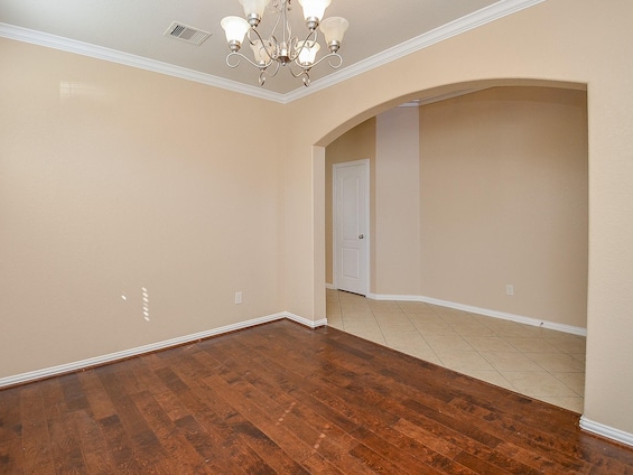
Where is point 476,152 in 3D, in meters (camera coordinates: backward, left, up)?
(-4.64, -2.16, 1.14)

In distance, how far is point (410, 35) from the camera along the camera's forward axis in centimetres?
282

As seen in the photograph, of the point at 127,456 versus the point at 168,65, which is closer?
the point at 127,456

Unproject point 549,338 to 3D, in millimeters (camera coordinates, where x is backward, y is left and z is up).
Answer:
(-3705, -2512, -1093)

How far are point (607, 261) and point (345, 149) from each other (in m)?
4.37

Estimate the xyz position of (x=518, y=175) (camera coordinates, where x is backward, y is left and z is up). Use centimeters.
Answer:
(-427, -250, 77)

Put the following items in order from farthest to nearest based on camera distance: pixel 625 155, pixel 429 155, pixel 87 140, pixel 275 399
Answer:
pixel 429 155
pixel 87 140
pixel 275 399
pixel 625 155

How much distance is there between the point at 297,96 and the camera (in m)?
4.21

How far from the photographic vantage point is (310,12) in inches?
69.4

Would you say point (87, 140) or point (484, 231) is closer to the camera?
point (87, 140)

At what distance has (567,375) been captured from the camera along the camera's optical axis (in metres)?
2.86

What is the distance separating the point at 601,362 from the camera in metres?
2.10

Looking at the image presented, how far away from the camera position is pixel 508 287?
4401 mm

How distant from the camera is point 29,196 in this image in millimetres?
2844

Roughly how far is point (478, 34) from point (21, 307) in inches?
164

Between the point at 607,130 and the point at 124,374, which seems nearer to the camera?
the point at 607,130

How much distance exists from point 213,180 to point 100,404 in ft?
7.55

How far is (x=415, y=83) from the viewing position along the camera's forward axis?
9.69 ft

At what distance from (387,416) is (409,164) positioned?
12.7ft

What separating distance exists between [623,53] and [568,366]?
2486 millimetres

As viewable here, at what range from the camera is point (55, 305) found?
2.96 metres

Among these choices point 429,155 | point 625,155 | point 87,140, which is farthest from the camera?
point 429,155

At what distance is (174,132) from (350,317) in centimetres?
303
